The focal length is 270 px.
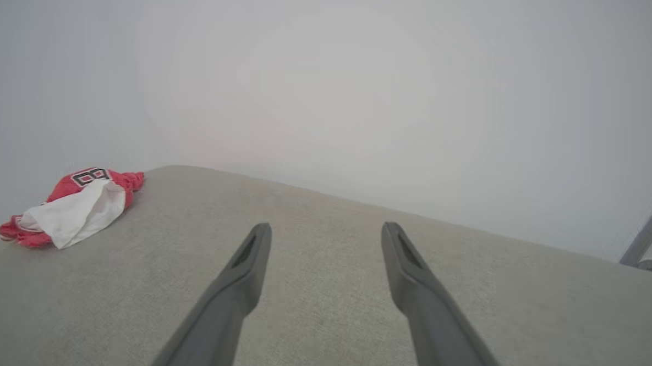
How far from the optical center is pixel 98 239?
388 mm

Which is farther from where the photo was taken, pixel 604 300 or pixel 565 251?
pixel 565 251

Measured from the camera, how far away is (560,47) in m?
0.411

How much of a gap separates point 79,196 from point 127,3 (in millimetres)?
533

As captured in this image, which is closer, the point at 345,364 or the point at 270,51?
the point at 345,364

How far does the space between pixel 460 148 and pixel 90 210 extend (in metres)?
0.632

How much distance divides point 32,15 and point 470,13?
38.09 inches

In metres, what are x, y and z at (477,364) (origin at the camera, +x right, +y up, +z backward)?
(0.032, -0.039, -0.057)

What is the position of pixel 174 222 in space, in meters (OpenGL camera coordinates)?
(-0.232, -0.061, -0.411)

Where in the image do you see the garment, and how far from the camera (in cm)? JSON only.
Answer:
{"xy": [72, 206], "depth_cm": 37.9}

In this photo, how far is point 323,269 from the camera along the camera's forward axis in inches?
12.74

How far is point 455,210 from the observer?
0.575 m

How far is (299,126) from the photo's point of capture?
2.051 feet

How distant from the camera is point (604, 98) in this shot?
41.7 centimetres

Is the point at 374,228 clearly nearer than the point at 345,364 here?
No

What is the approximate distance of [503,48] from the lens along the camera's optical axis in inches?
17.24

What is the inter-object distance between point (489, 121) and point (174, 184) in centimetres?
60.6

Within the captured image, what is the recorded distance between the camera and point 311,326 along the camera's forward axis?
0.262m
